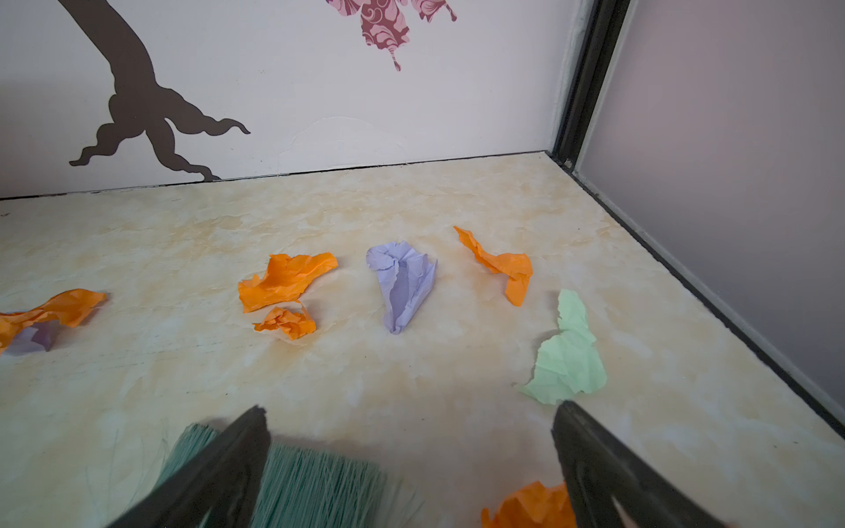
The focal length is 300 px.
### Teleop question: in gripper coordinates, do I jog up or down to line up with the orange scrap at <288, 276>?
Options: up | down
down

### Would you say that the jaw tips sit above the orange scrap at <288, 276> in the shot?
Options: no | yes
no

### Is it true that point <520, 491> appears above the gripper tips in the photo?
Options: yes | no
no

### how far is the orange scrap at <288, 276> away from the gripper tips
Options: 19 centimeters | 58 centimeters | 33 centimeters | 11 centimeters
19 centimeters

